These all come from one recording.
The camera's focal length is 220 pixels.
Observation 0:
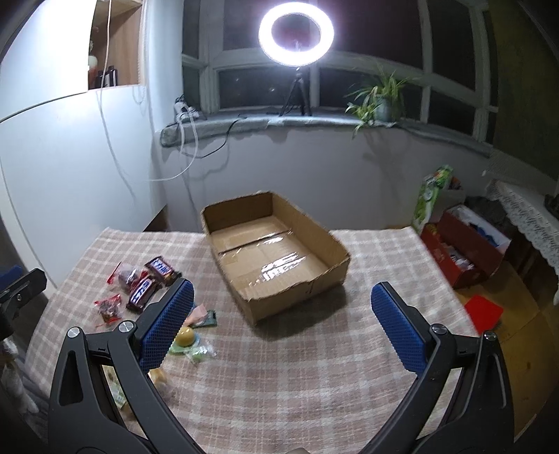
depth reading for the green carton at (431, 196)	705 mm
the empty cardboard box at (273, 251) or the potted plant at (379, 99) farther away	the potted plant
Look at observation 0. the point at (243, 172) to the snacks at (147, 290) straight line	570 mm
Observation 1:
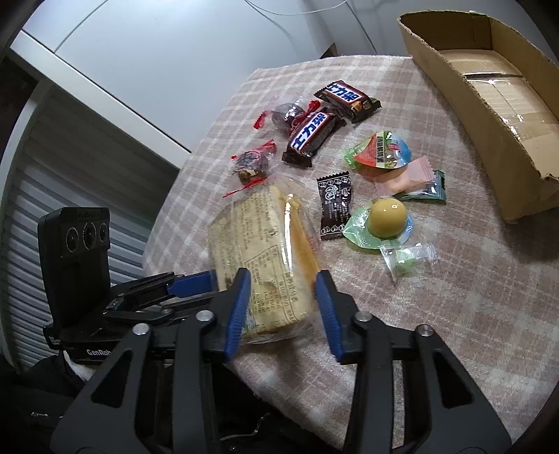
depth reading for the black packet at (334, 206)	157 mm
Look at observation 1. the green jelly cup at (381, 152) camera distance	144 mm
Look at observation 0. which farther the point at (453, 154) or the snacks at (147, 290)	the point at (453, 154)
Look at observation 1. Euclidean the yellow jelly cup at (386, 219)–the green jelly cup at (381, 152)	54 mm
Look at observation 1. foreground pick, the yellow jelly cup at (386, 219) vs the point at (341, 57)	the yellow jelly cup at (386, 219)
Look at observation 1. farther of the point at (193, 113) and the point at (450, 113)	the point at (193, 113)
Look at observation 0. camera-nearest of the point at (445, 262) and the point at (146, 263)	the point at (146, 263)
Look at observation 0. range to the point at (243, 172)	768 mm
